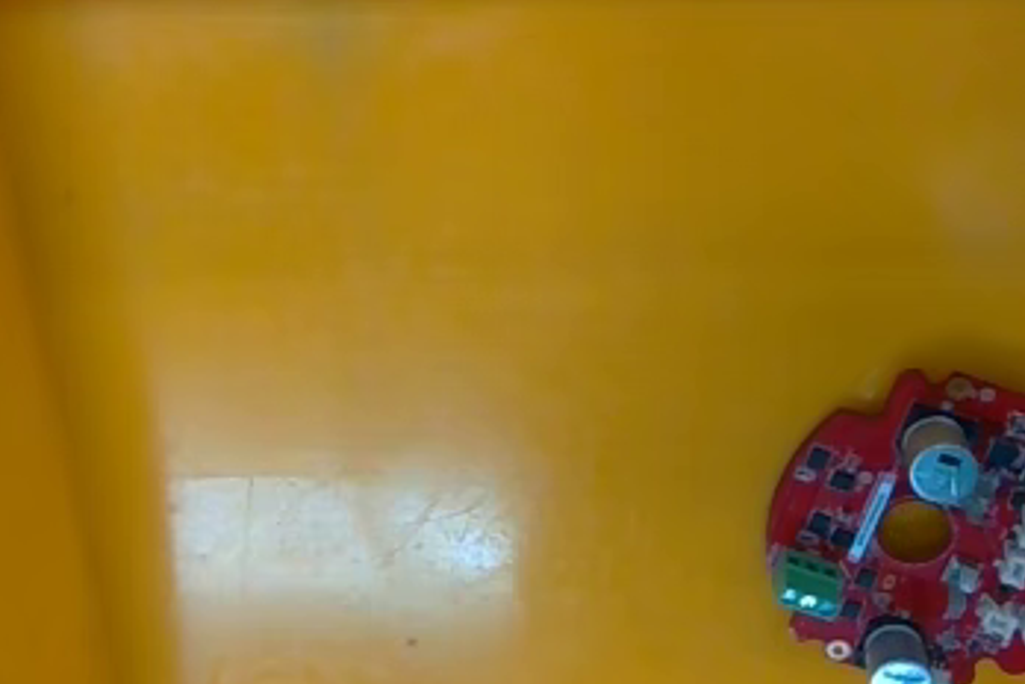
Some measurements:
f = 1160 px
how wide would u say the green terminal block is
1.9 cm
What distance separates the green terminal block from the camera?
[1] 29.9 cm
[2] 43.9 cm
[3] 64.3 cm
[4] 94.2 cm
1
